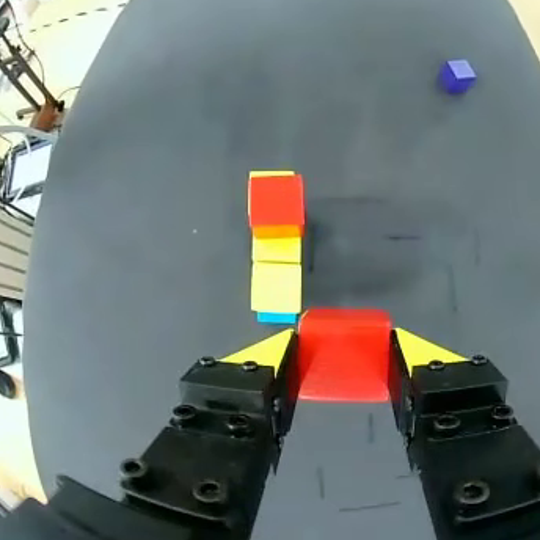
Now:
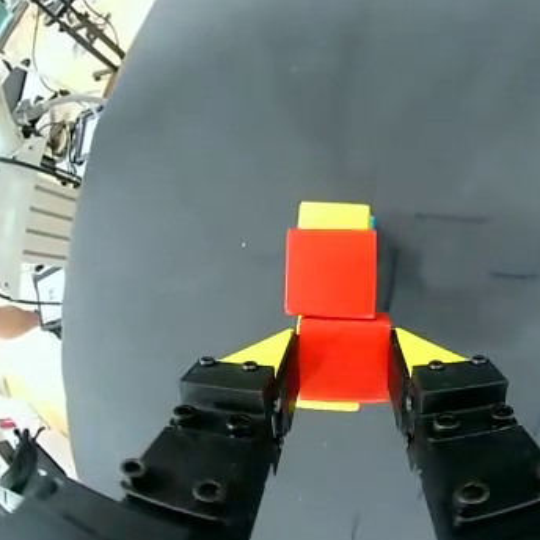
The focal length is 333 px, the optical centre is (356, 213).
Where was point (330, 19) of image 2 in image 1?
[253, 59]
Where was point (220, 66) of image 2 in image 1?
[165, 95]
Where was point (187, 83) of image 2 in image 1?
[137, 109]
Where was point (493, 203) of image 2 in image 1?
[382, 188]
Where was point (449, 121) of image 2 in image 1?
[345, 132]
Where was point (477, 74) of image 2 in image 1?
[366, 97]
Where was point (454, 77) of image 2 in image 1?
[348, 100]
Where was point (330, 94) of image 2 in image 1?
[254, 116]
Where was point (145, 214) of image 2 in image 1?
[102, 217]
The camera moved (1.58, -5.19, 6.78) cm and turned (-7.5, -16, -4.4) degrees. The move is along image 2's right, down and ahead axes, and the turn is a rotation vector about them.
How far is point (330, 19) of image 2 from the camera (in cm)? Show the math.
Same point in image 1: (253, 59)
Lens distortion: too large to triangulate
Estimated depth ≈ 26.8 cm
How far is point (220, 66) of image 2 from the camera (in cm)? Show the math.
Same point in image 1: (165, 95)
Lens distortion: too large to triangulate
Estimated depth ≈ 27.1 cm
